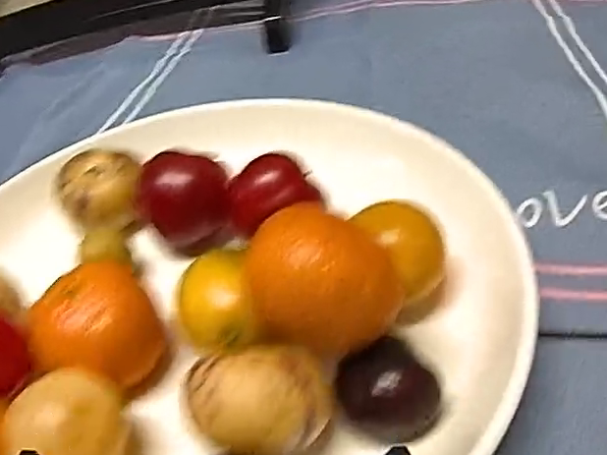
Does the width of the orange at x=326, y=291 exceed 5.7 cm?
no
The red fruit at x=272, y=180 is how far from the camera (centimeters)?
21.8
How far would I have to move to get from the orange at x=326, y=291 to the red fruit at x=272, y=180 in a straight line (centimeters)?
8.0
